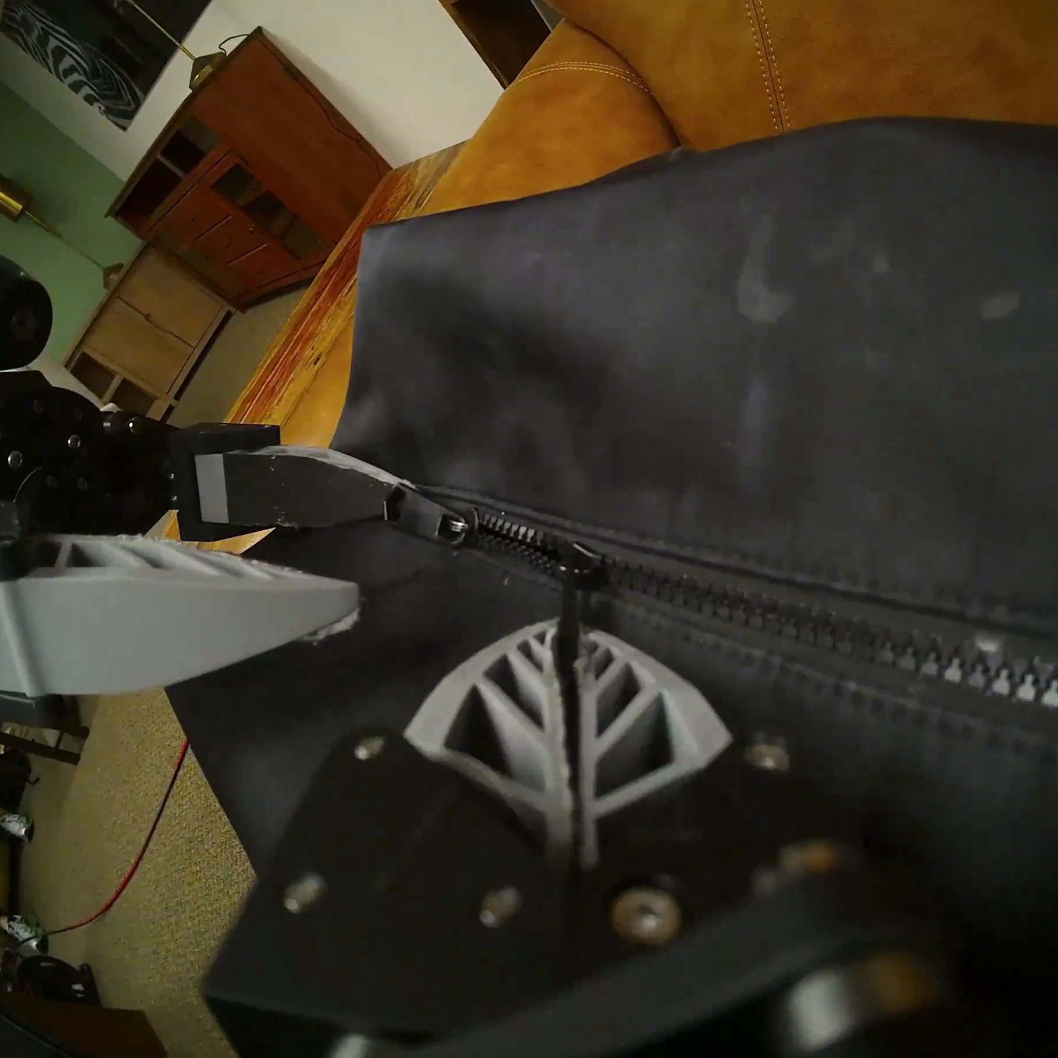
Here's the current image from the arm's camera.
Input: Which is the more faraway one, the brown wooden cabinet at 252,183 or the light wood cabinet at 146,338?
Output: light wood cabinet
